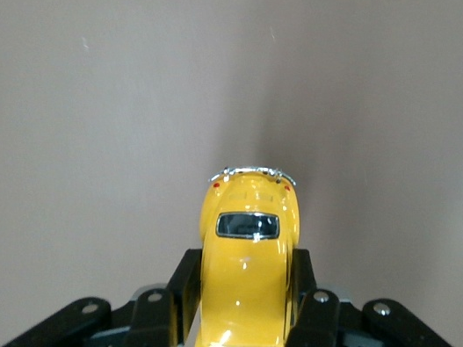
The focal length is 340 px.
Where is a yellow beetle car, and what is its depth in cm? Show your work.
Position in the image: (249, 226)
Edge pixels: (202, 256), (291, 258)
Apparent span = sqrt((291 - 202)**2 + (258 - 256)**2) = 89 px
Real span ~ 3.7 cm
Distance from the camera = focal length * real span / apparent span = 340 * 3.7 / 89 = 14.1 cm
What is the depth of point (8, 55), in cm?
30.3
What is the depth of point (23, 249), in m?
0.321
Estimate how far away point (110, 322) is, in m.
0.109
